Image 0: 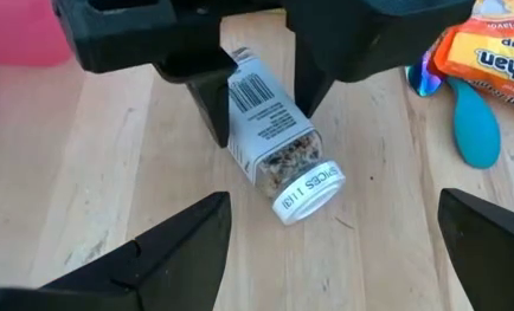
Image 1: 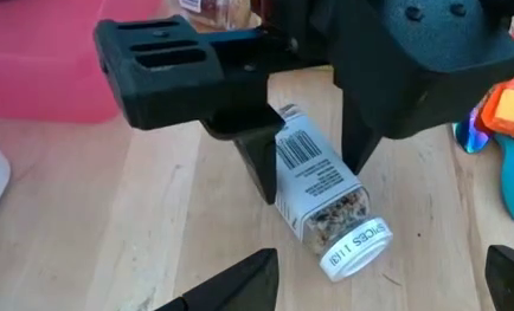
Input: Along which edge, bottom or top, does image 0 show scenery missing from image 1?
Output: bottom
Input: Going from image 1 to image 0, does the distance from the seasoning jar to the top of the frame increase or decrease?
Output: decrease
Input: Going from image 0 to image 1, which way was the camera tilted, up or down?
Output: up
